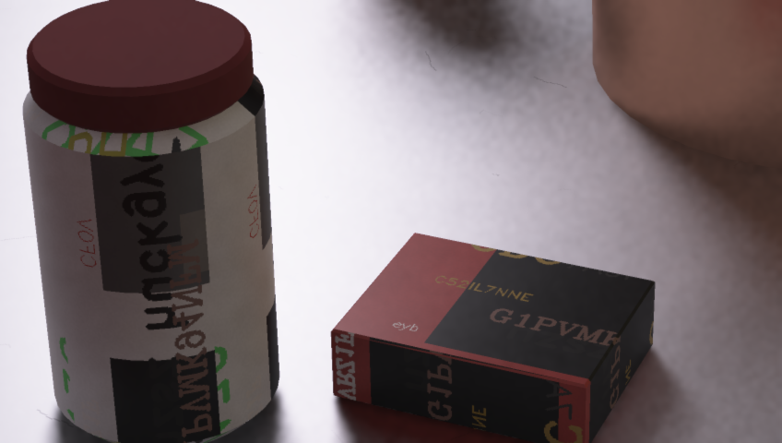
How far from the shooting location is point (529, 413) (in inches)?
28.55

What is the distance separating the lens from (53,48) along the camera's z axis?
0.691 m

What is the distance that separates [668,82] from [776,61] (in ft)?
0.166

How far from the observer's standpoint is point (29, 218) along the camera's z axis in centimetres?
86.3

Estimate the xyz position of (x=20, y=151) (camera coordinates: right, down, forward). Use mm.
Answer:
(-145, -27, 909)

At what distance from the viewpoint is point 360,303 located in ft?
2.481

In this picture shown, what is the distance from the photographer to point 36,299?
0.812 meters

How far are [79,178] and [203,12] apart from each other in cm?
6.9

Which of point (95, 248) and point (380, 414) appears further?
point (380, 414)

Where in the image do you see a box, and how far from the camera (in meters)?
(494, 341), 0.735 meters

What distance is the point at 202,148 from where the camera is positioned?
0.678 meters

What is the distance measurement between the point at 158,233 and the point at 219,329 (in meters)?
0.041

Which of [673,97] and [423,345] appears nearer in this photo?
[423,345]

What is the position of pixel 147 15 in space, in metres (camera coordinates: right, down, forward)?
(-0.075, -0.063, 0.710)

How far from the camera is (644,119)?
0.916 metres

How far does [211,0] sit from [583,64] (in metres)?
0.175

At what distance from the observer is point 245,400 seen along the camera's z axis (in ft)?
2.395

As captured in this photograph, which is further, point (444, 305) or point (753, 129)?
point (753, 129)
